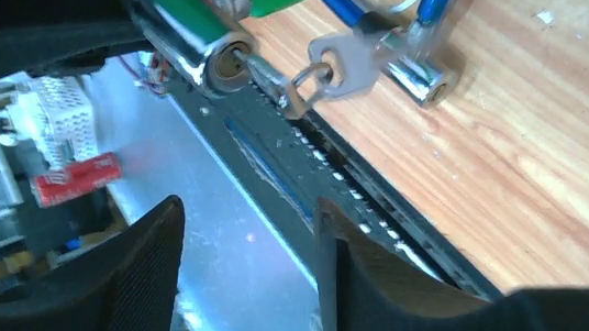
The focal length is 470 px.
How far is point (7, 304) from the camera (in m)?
0.063
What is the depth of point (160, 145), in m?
0.653
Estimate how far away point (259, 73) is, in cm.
12.4
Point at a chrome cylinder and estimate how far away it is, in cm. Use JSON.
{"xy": [190, 31], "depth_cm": 12.8}
